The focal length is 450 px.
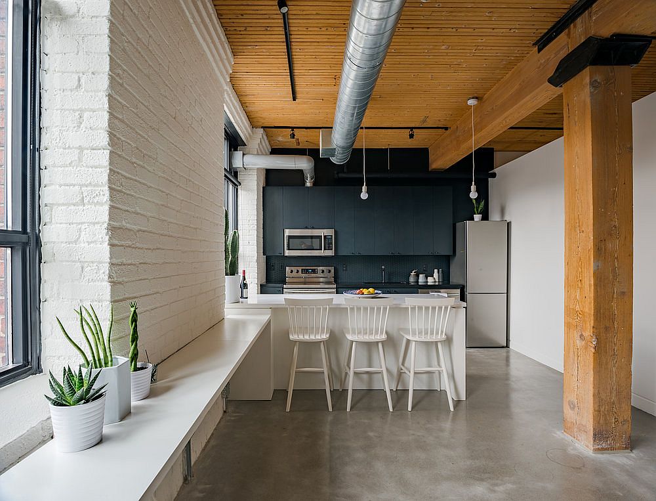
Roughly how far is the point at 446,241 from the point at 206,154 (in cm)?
480

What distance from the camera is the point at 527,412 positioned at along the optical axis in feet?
12.5

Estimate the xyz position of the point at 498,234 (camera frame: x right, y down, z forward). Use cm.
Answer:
(246, -24, 655)

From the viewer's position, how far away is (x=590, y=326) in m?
2.93

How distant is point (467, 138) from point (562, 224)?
1469 millimetres

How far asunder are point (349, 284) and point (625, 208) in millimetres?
4425

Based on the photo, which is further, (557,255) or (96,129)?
(557,255)

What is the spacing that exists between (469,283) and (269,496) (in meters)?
4.80

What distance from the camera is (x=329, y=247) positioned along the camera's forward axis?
7059mm

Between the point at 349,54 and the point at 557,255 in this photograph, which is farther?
the point at 557,255

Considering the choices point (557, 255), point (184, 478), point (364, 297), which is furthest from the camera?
point (557, 255)

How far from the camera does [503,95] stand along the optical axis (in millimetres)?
4309

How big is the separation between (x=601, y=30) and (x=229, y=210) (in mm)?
4386

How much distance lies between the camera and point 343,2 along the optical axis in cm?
301

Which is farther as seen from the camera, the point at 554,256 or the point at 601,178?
the point at 554,256

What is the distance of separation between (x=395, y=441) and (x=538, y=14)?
316cm

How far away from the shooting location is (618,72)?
2.93 m

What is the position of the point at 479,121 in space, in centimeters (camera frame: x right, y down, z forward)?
(167, -142, 496)

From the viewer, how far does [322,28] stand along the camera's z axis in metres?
3.37

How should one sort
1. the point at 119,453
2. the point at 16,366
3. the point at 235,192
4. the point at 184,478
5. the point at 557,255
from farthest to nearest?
the point at 235,192
the point at 557,255
the point at 184,478
the point at 16,366
the point at 119,453

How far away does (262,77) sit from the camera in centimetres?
432

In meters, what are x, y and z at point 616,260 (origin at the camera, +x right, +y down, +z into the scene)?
(1.86, 0.06, 2.92)

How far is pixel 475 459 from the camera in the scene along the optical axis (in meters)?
2.93
